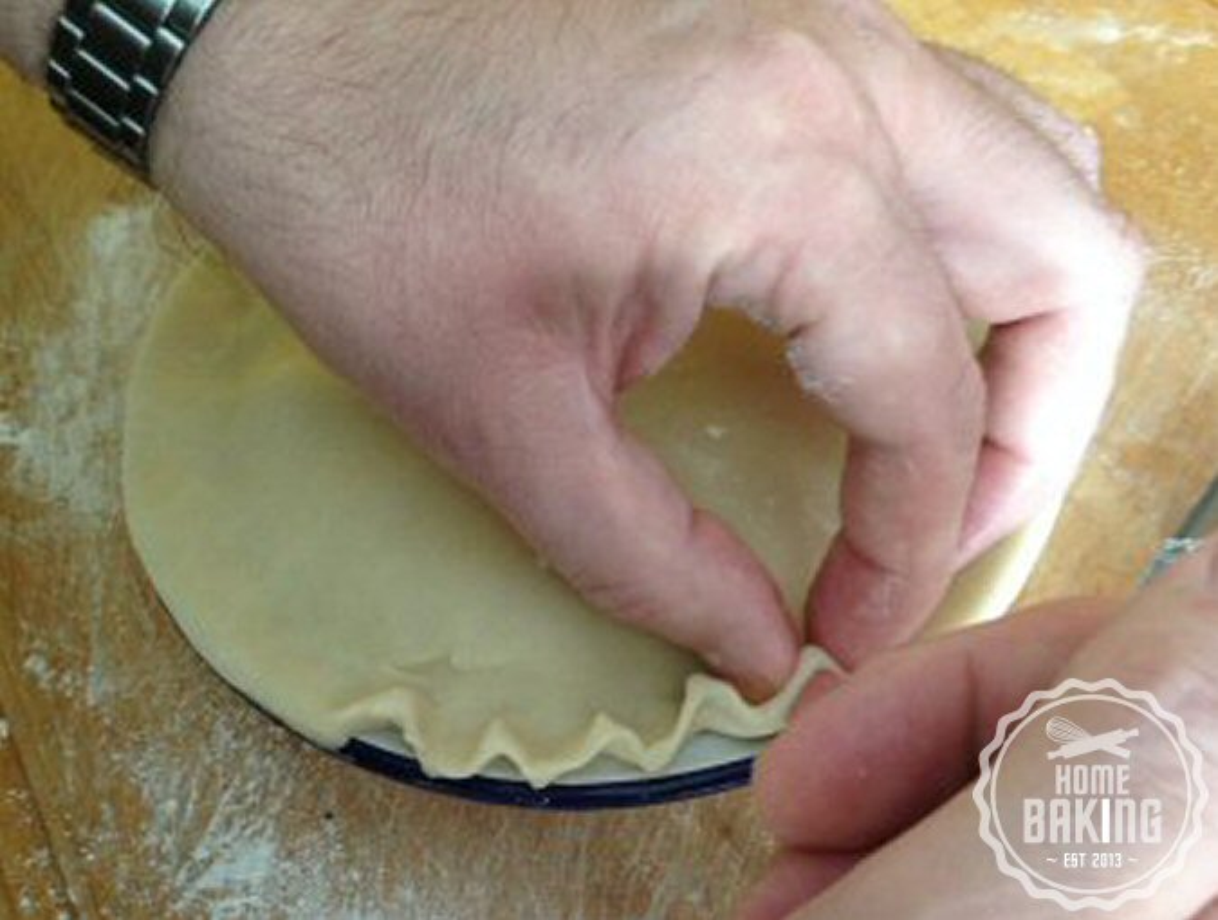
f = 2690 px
- length the pie dough please
Reply in plain English.
- My estimate is 19.0 cm.
- Depth reading at the pie dough? Reply in plain English.
- The pie dough sits about 58.0 cm away.
